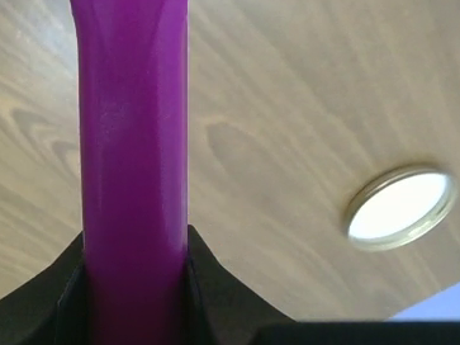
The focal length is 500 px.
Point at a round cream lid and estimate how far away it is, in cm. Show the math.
Location: (401, 206)
Opposite edges: (347, 237), (451, 176)
Size in pixels = √((451 − 347)² + (237 − 176)²) = 121 px
Physical size ≈ 8.7 cm
Distance = focal length × physical size ÷ size in pixels = 500 × 8.7 ÷ 121 = 36.0 cm
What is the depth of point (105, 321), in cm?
10.6
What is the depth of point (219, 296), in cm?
9.0
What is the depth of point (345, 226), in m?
0.38
